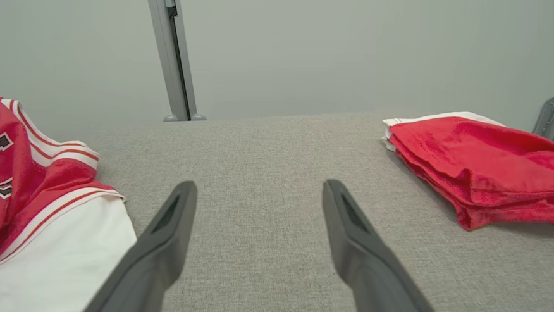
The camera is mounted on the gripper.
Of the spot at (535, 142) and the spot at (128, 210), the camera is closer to the spot at (128, 210).
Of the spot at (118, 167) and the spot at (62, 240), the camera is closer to the spot at (62, 240).
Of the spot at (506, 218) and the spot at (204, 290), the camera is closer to the spot at (204, 290).
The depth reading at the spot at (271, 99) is 0.817 m.
